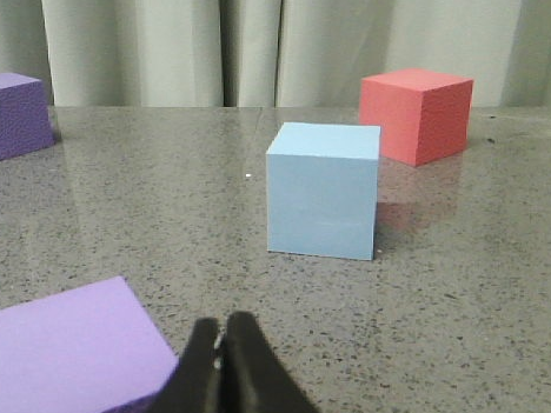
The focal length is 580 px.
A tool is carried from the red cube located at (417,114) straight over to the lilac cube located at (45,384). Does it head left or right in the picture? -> left
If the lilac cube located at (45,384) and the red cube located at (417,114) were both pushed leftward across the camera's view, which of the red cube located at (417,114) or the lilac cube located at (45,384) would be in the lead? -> the lilac cube
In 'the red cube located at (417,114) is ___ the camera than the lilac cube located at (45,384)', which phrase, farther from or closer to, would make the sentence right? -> farther from
